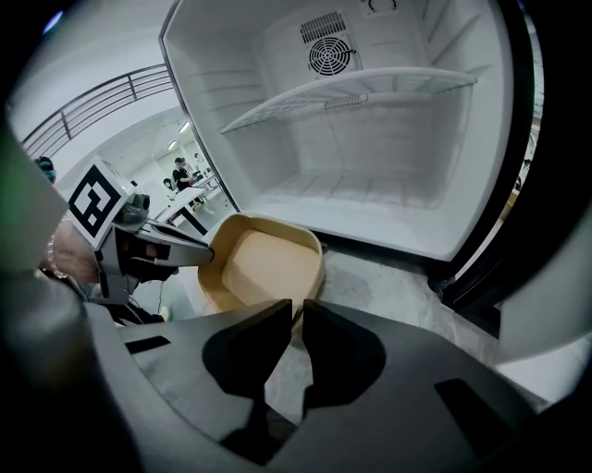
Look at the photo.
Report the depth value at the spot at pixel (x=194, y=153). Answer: 146.1 inches.
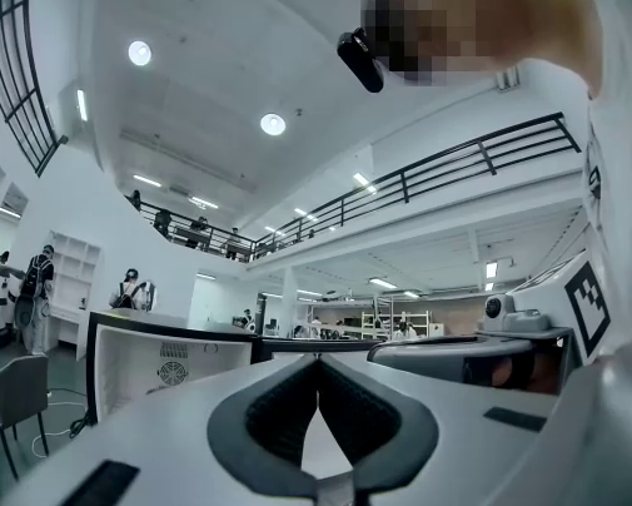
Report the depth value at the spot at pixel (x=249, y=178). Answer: 214.2 inches.
